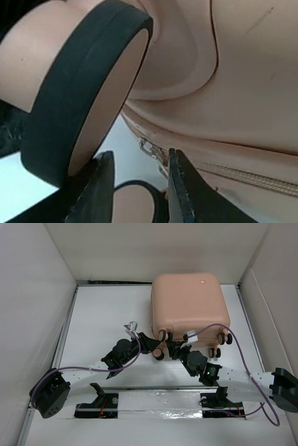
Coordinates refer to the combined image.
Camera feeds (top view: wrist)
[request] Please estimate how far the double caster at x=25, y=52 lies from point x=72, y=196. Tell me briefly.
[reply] About 3.9 cm apart.
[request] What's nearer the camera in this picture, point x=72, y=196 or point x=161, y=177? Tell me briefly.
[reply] Should be point x=72, y=196.
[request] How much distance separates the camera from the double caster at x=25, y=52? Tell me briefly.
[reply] That's 10.9 cm.
